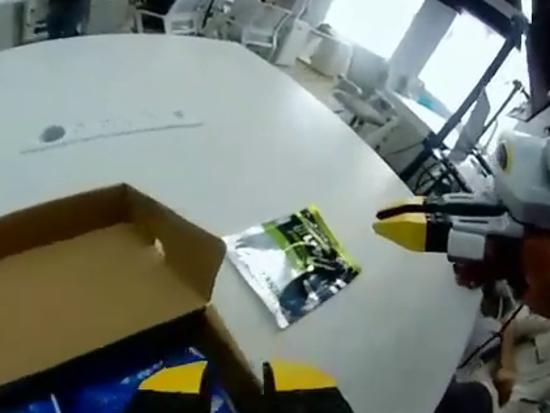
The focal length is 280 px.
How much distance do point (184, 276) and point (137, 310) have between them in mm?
42

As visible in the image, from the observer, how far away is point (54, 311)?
0.398ft

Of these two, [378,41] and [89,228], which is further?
[378,41]

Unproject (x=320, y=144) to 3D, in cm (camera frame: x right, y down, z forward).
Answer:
(9.9, -13.4, 57.8)

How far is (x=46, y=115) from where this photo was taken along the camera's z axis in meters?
0.316

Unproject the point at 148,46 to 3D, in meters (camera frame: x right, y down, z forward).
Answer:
(-0.348, -0.487, 0.651)

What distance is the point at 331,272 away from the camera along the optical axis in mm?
336

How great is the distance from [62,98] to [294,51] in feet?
13.357

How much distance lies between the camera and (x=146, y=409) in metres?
0.057

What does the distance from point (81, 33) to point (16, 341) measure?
3.009 meters

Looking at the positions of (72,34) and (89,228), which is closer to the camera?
(89,228)

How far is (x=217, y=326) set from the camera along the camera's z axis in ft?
0.486

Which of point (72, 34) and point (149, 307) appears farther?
point (72, 34)

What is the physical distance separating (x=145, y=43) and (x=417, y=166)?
96.6 cm

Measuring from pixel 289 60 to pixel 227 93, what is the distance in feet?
12.490

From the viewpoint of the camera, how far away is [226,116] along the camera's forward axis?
19.51 inches

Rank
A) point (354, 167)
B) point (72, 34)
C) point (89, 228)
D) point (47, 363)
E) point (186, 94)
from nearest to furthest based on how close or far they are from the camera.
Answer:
1. point (47, 363)
2. point (89, 228)
3. point (186, 94)
4. point (354, 167)
5. point (72, 34)

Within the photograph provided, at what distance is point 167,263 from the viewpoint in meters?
0.188

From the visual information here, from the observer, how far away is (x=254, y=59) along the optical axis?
2.855 feet

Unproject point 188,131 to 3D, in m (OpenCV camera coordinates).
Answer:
(-0.135, -0.124, 0.417)

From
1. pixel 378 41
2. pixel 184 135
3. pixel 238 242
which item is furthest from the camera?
pixel 378 41

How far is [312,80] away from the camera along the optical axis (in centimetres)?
388.2

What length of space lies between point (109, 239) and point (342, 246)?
11.81 inches
